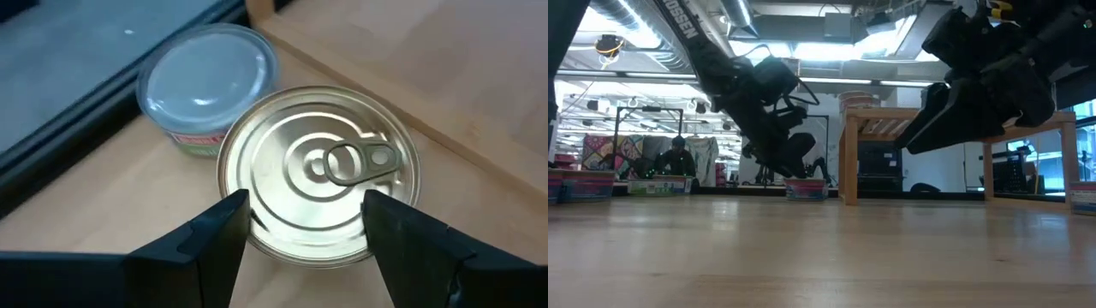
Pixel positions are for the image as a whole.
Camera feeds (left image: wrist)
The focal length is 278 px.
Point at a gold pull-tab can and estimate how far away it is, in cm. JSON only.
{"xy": [319, 180], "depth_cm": 11.3}
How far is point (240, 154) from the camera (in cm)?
12.0
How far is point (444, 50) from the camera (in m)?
0.190
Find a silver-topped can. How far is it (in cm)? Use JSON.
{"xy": [210, 81], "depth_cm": 16.0}
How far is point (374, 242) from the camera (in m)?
0.095
